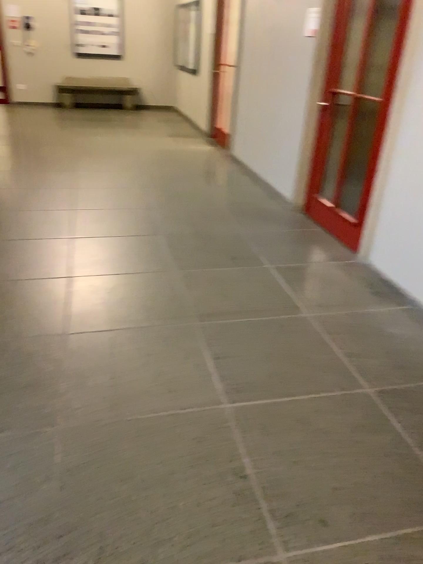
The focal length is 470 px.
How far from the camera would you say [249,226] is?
4051 mm

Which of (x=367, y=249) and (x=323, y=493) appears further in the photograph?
(x=367, y=249)

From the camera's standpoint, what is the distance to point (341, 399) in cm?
212

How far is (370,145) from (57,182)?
3153mm

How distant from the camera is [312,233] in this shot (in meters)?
4.02

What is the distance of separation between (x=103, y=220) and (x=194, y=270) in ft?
3.93

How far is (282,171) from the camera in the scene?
4.69 meters

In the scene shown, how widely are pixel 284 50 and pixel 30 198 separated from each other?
2.81 metres

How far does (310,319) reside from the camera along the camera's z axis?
8.96ft

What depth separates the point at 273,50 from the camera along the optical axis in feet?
15.5

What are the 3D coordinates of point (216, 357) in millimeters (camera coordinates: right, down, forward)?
(27, 410, 2361)

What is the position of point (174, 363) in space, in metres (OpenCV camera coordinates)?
(-0.18, 0.43, 2.29)

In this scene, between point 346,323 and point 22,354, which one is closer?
point 22,354

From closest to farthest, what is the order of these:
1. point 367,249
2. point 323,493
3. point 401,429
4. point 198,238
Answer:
point 323,493
point 401,429
point 367,249
point 198,238

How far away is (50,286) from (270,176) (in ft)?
9.40

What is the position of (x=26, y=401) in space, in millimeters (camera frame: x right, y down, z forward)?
(-786, 534, 1992)

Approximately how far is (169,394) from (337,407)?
2.44ft

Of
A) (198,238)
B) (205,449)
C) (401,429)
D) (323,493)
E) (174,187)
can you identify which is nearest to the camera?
(323,493)

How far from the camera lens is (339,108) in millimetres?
3949

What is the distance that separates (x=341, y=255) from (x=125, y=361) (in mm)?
2051

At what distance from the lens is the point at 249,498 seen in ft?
5.33

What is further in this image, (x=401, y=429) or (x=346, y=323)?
(x=346, y=323)

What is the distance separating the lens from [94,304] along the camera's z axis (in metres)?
2.74
